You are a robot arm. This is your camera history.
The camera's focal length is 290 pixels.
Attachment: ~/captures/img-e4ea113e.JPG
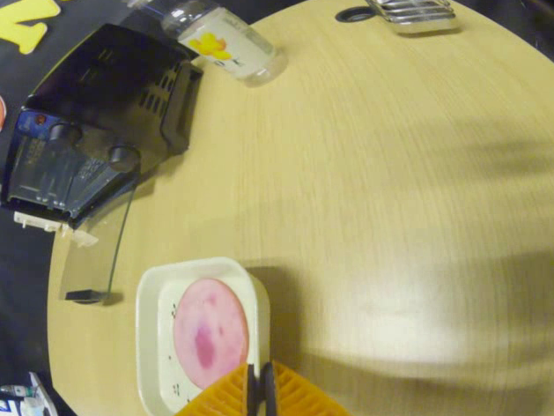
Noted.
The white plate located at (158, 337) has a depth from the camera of 186 mm.
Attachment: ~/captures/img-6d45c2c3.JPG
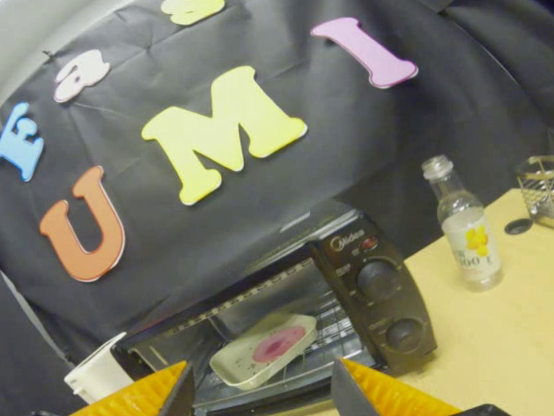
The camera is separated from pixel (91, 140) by 681 mm.
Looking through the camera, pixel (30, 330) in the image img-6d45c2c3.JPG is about 642 mm away.
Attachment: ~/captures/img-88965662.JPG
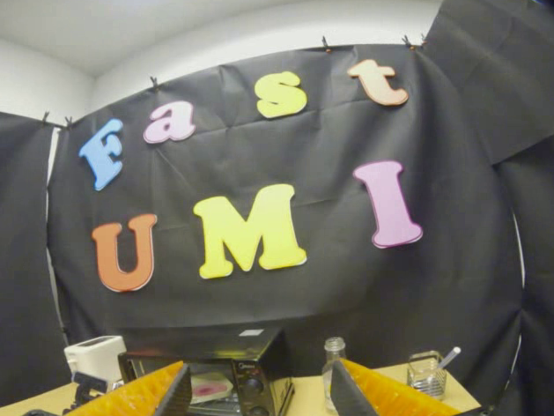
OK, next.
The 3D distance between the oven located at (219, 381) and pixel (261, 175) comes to 723 mm.
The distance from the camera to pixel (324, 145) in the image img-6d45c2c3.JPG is 630 mm.
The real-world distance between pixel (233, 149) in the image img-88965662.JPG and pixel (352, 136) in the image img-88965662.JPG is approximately 416 mm.
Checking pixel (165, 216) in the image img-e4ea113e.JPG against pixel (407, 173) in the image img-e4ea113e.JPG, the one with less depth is pixel (407, 173) in the image img-e4ea113e.JPG.
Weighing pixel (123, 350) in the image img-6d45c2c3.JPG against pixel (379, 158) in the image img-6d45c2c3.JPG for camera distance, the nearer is pixel (123, 350) in the image img-6d45c2c3.JPG.
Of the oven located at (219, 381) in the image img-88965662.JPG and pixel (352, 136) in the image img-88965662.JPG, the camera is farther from pixel (352, 136) in the image img-88965662.JPG.
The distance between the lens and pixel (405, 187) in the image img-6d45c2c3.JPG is 612 mm.
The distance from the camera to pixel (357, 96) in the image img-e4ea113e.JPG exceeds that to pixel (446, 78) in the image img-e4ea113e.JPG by 42 mm.
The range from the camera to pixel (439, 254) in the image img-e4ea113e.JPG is 143 mm.
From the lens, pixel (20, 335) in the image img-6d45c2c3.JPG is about 589 mm away.
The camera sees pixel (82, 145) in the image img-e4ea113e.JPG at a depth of 251 mm.
